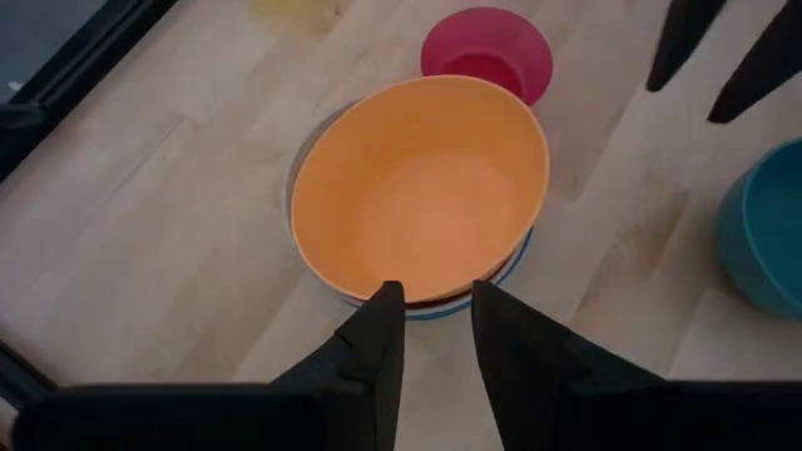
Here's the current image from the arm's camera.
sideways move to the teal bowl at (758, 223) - Right 12 inches
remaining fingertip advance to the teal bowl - 9 inches
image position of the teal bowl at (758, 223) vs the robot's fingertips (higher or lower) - Higher
